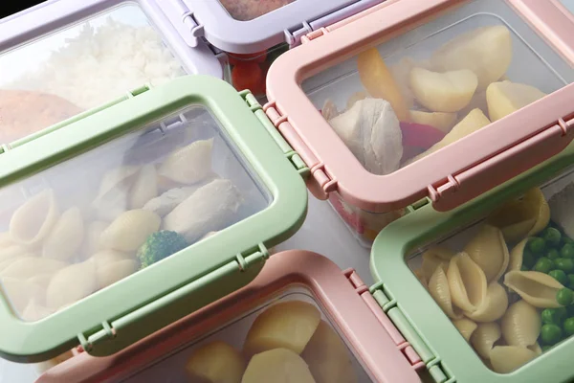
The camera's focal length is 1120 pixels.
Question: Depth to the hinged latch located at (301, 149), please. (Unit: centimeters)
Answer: I'd estimate 60.4 cm.

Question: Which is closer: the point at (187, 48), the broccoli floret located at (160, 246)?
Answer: The broccoli floret located at (160, 246) is nearer the lens.

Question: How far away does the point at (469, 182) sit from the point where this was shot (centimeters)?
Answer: About 59.8 cm from the camera.

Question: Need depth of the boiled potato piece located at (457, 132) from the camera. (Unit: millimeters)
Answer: Roughly 623 mm.

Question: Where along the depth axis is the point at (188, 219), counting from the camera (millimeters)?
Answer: Depth: 583 mm.

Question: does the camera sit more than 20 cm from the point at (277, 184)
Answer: Yes

